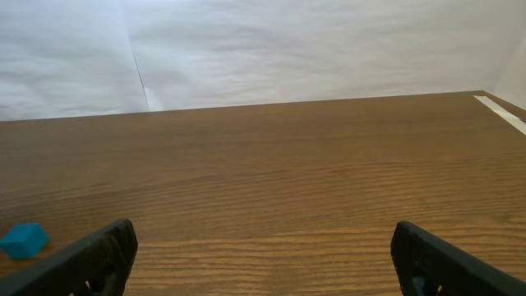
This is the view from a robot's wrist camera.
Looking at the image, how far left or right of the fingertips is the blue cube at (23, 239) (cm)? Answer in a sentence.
To line the gripper up with the blue cube at (23, 239), it needs to move 26.2 centimetres left.
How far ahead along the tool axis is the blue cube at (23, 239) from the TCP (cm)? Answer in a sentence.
The forward distance from the fingertips along the gripper's pointing direction to the blue cube at (23, 239) is 13.2 centimetres.
